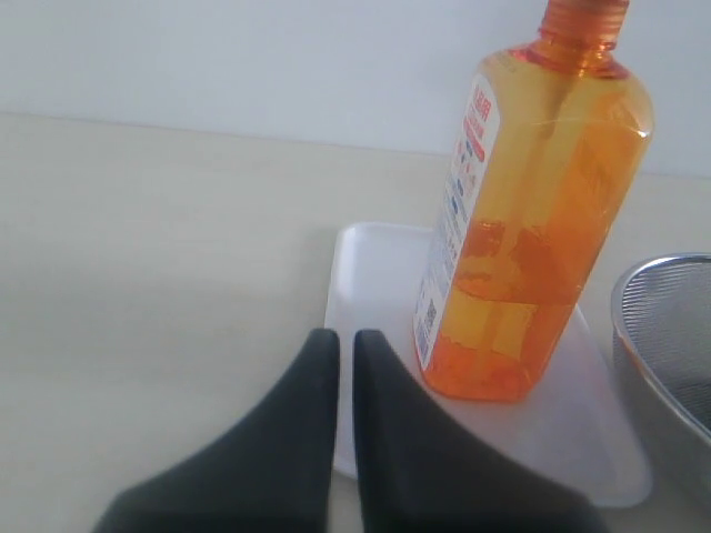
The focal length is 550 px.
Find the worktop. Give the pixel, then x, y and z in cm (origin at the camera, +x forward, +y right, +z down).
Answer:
(143,244), at (44.1, -16.8, 0.2)

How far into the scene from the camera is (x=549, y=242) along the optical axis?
26.4cm

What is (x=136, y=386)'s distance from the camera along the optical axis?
1.065 ft

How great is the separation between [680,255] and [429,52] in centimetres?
32.2

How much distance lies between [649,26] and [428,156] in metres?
0.26

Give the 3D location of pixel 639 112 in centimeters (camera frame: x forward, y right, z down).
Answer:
(23.0, 12.0, -5.4)

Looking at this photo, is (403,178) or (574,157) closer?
(574,157)

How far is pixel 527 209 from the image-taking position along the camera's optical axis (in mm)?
255

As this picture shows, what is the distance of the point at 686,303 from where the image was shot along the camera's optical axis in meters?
0.40

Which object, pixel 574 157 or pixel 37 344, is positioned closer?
pixel 574 157

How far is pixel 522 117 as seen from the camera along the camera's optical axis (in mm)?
232

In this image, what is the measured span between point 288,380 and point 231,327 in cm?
29.5

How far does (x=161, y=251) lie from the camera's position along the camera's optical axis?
0.44 m

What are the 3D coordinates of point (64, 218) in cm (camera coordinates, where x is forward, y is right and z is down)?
(45.9, -23.9, -2.0)

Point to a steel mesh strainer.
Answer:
(667,332)

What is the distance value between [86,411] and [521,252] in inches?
9.87

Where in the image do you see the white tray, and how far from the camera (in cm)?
(372, 255), 46.1 cm

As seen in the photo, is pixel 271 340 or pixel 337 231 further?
pixel 337 231

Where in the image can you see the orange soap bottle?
(533, 222)

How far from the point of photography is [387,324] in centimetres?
39.3

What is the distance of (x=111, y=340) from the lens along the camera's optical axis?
353 millimetres
